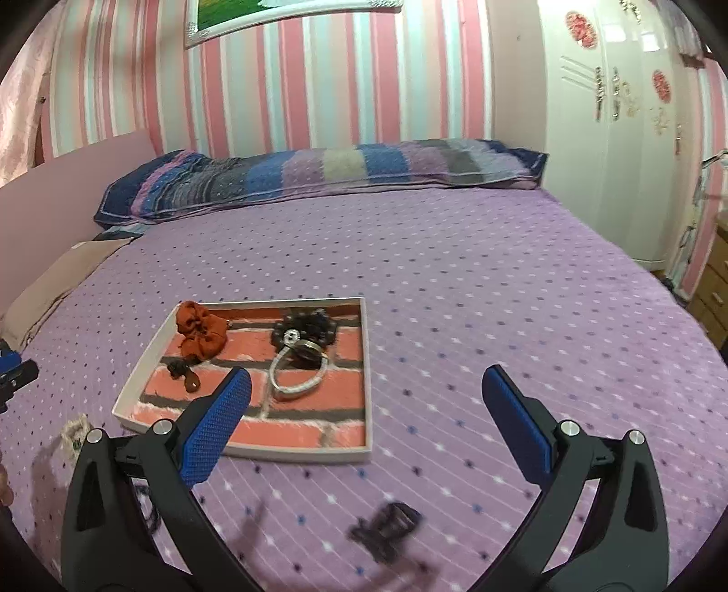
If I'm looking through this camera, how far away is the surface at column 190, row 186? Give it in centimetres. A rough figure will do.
104
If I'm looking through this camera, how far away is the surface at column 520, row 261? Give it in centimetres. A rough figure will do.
54
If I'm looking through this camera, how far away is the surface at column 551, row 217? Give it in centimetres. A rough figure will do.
76
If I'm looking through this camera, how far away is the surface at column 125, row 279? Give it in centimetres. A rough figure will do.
59
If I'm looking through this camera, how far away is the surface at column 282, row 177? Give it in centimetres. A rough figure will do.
100
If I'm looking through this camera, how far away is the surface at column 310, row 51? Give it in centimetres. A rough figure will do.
116
